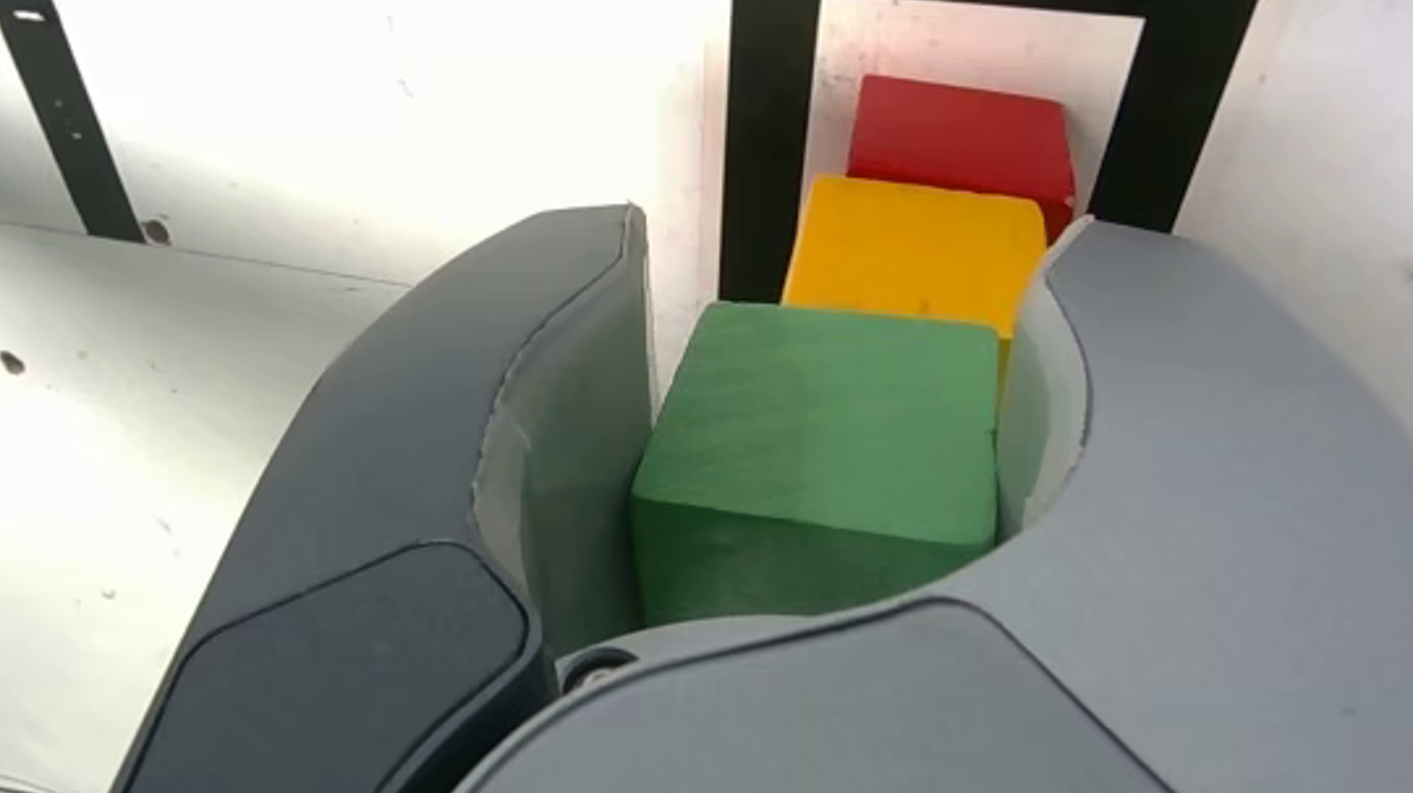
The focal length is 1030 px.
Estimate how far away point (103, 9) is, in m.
0.25
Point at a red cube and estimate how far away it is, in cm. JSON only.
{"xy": [922, 132], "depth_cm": 19.4}
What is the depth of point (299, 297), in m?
0.29
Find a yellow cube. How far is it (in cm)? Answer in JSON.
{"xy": [898, 249], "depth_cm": 16.5}
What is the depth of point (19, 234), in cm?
30.8
